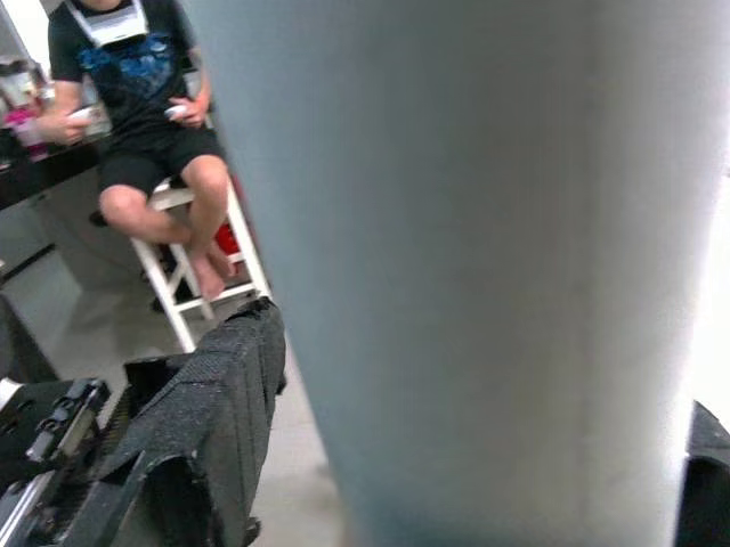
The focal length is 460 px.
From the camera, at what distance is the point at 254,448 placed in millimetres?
76

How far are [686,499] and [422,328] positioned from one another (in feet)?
0.148

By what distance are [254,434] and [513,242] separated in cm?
5.4

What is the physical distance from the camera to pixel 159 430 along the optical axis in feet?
0.209

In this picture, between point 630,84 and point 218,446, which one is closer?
point 630,84

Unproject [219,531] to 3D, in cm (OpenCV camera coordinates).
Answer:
(-2.1, 3.8, 6.5)

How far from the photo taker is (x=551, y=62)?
43mm

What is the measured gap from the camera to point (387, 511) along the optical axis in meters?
0.066

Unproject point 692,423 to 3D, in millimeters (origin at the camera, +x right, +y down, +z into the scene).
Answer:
(46, 22, 64)

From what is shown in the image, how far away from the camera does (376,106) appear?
45 mm

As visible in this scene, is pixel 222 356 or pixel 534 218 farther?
pixel 222 356

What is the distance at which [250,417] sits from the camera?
0.249 feet

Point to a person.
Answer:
(149, 103)

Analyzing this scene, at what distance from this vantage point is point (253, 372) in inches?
3.14

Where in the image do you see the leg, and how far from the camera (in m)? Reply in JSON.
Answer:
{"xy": [456, 274], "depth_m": 0.050}

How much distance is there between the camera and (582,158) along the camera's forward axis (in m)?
0.046

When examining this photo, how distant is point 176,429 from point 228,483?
0.012 m

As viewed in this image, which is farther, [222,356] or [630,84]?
[222,356]
